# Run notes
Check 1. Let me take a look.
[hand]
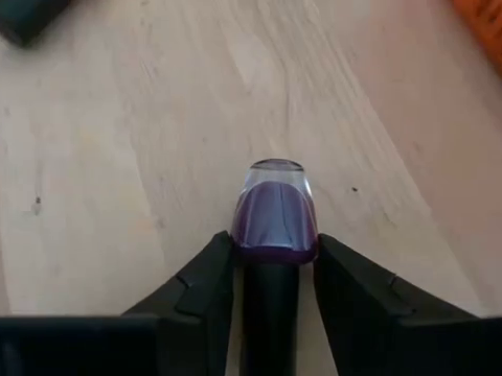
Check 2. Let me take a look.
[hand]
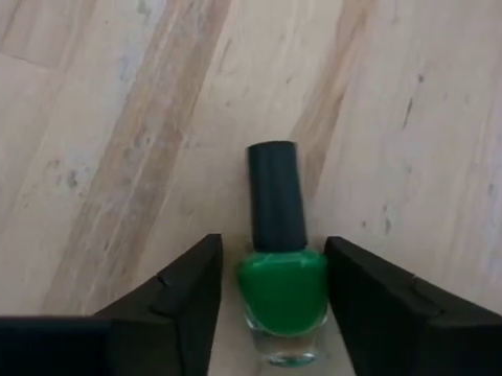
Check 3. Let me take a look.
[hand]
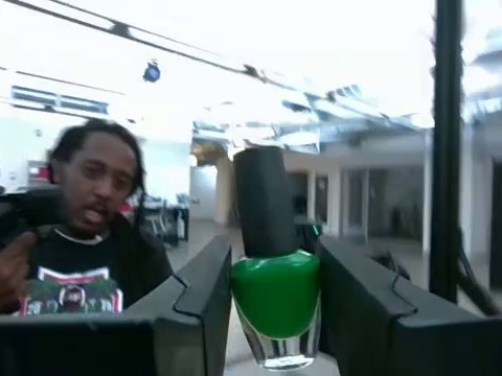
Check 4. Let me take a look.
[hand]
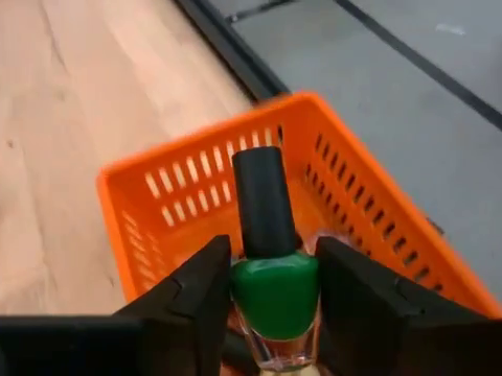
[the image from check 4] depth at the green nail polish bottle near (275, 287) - 3.4 inches
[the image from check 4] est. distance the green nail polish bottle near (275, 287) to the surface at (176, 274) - 1.1 inches
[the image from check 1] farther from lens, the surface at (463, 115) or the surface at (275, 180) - the surface at (463, 115)
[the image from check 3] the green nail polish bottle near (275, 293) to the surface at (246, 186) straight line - 1.2 inches
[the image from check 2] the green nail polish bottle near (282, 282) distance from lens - 3.6 inches
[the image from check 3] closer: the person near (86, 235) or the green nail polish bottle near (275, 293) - the green nail polish bottle
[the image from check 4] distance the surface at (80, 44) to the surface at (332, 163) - 10.3 inches
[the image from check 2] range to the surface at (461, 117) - 4.5 inches
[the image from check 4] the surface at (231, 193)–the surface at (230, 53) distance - 4.6 inches
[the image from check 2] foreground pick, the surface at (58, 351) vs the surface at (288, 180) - the surface at (58, 351)
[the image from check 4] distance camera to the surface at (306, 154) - 7.3 inches
